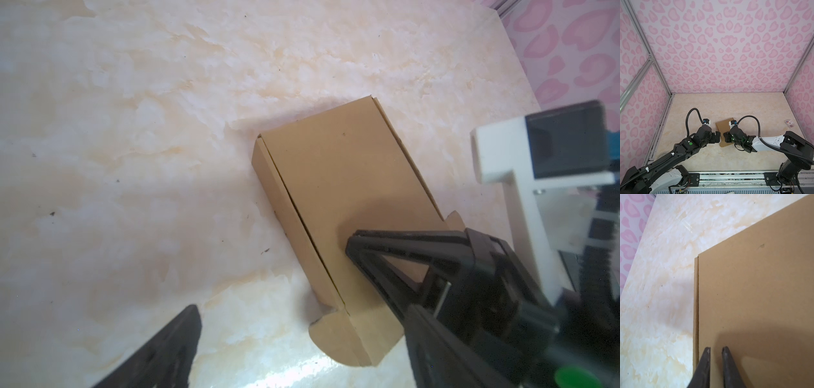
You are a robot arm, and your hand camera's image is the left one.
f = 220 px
How far forward must the end effector still travel before its fingertips come level with the lid at x=343, y=188 (cm)? Digits only. 12.4
The lid at x=343, y=188: left or right of the hand? right
